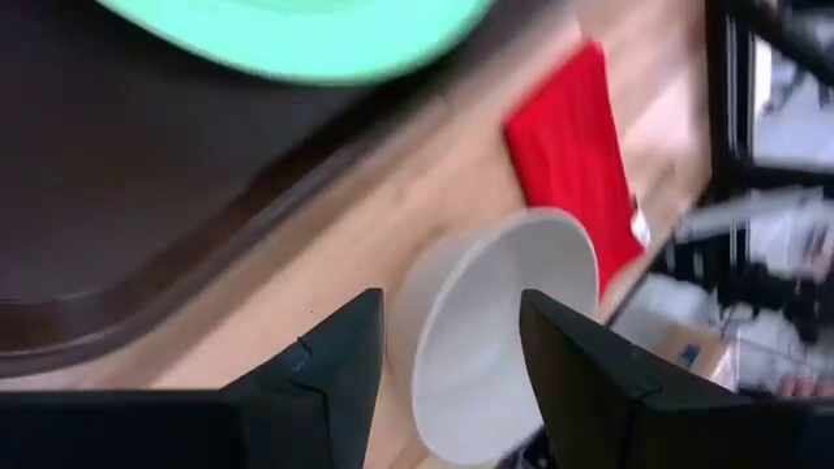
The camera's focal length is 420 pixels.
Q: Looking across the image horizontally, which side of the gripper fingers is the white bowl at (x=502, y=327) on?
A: Right
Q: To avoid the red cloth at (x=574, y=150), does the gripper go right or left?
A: Left
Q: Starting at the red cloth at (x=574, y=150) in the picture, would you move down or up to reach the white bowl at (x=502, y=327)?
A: Down
